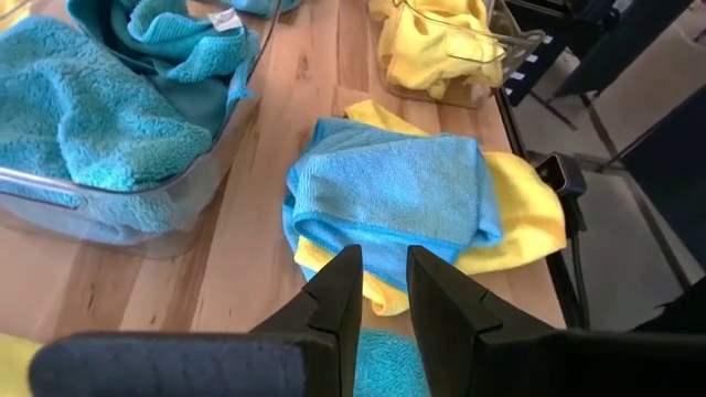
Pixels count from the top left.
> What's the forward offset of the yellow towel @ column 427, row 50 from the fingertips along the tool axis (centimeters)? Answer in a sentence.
Moving straight along its axis, the tool tip reaches the level of the yellow towel @ column 427, row 50 after 31.7 centimeters.
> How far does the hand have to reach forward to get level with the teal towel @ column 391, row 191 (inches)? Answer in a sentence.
The fingertips would come level with the teal towel @ column 391, row 191 after a forward move of 6.8 inches.
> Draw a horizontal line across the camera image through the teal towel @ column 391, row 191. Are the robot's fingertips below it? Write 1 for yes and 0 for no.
1.
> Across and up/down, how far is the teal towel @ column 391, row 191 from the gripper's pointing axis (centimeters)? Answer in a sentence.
In gripper coordinates, pointing the fingers straight at the teal towel @ column 391, row 191 calls for a shift of 1.7 centimeters to the right and 3.4 centimeters down.
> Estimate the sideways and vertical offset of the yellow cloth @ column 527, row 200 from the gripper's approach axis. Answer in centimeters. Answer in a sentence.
To center the yellow cloth @ column 527, row 200 on the tool axis, the gripper moves 15.1 centimeters to the right and 5.8 centimeters down.
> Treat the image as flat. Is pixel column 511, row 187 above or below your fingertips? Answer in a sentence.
In the image, pixel column 511, row 187 is above the fingertips.
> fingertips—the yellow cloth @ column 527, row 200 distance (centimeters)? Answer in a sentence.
From the fingertips, the distance to the yellow cloth @ column 527, row 200 comes to 27.4 centimeters.
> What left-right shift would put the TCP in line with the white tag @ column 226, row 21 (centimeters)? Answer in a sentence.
To line the gripper up with the white tag @ column 226, row 21, it needs to move 10.6 centimeters to the left.
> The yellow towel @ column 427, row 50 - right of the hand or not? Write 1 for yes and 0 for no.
1
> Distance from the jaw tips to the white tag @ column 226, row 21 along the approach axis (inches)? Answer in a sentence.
To be level with the white tag @ column 226, row 21, the gripper must still advance 7.7 inches.
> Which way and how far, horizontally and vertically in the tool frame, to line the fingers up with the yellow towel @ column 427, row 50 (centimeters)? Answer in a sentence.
The sideways and vertical offset from the gripper's axis to the yellow towel @ column 427, row 50 is 6.5 centimeters to the right and 7.8 centimeters up.
